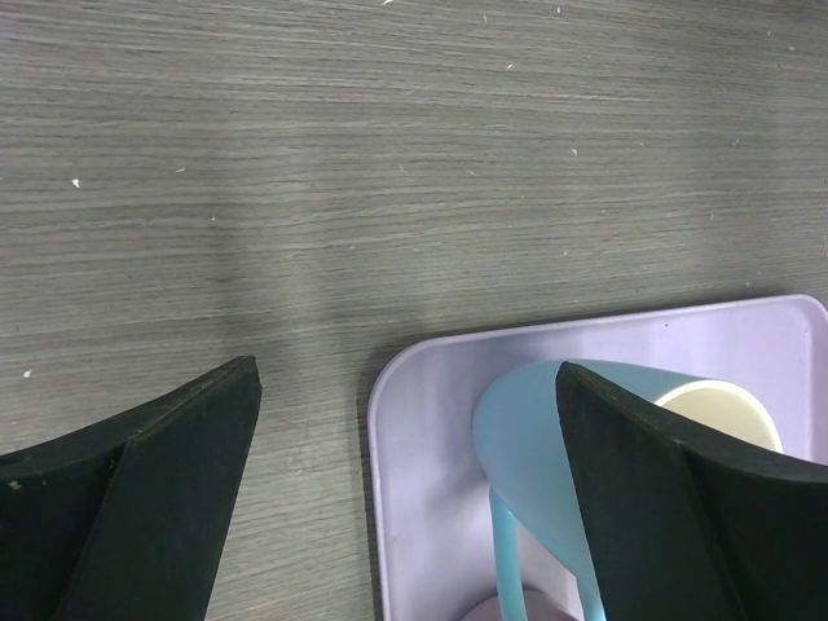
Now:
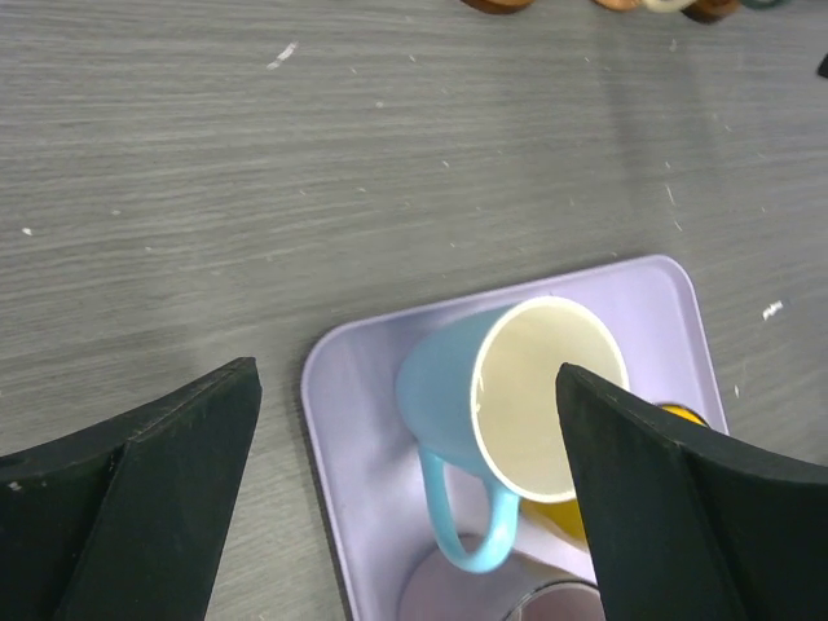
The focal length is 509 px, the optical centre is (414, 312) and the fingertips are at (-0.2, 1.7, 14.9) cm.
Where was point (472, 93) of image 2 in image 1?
[622, 65]
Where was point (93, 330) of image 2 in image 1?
[141, 311]
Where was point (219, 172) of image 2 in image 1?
[307, 133]
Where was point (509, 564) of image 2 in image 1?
out of view
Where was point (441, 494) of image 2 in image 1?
[510, 542]
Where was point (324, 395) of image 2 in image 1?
[392, 415]
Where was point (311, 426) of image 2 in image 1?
[373, 447]
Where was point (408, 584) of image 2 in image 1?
out of view
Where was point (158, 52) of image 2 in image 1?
out of view
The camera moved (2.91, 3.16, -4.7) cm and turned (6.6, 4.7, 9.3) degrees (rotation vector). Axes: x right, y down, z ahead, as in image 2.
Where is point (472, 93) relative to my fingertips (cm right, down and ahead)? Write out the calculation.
Same point in image 1: (622, 65)
Lens distortion: small
Corrected for the turn = (622, 65) rotated by (-6.6, -4.7, -9.3) degrees = (532, 115)
Disparity in x = 532 - 472 = 60 px
Pixels from centre = 532 - 414 = 118 px
Depth = (focal length * move right - pixels from centre * move ahead) / disparity = (509 * 2.91 - 118 * (-4.7)) / 60 = (1481.19 - (-554.6)) / 60 = 2035.79 / 60 = 33.9 cm
Right of the camera: about 3.9 cm
Down from the camera: about -14.8 cm
Offset = (right, down, depth) - fingertips = (3.9, -14.8, 33.9) - (-0.2, 1.7, 14.9) = (4.1, -16.5, 19.0) cm
Would the fingertips close on that exact spot? no
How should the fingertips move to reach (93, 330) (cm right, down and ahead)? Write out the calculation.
Same point in image 1: (141, 311)
Lens distortion: small
Corrected for the turn = (141, 311) rotated by (-6.6, -4.7, -9.3) degrees = (90, 422)
Disparity in y = 422 - 330 = 92 px
Pixels from centre = 422 - 312 = 110 px
Depth = (focal length * move down - pixels from centre * move ahead) / disparity = (509 * 3.16 - 110 * (-4.7)) / 92 = (1608.44 - (-517)) / 92 = 2125.44 / 92 = 23.1 cm
Right of the camera: about -14.7 cm
Down from the camera: about 0.8 cm
Offset = (right, down, depth) - fingertips = (-14.7, 0.8, 23.1) - (-0.2, 1.7, 14.9) = (-14.5, -0.9, 8.2) cm
Would the fingertips close on that exact spot? no
